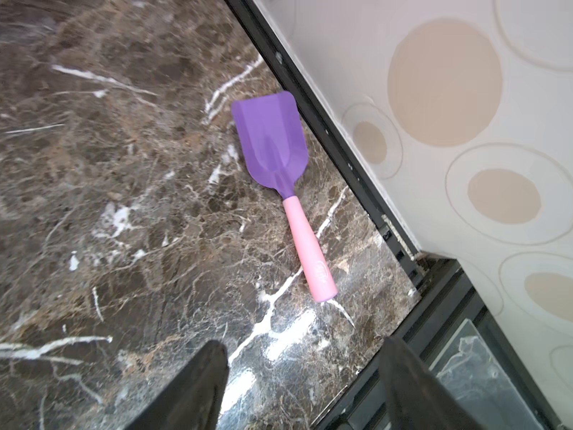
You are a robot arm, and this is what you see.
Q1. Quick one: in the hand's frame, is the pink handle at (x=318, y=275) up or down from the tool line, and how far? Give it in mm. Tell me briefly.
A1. Move 64 millimetres down.

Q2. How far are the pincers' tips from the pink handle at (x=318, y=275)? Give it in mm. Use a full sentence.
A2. Right now, the pink handle at (x=318, y=275) is 136 millimetres from the gripper tips.

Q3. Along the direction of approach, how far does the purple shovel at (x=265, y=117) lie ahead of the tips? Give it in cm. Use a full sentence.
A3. In the pointing direction, the distance still to close between the jaws and the purple shovel at (x=265, y=117) is 19.0 centimetres.

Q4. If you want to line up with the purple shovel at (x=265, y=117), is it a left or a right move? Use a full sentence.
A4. The side of the gripper that the purple shovel at (x=265, y=117) is on is the left.

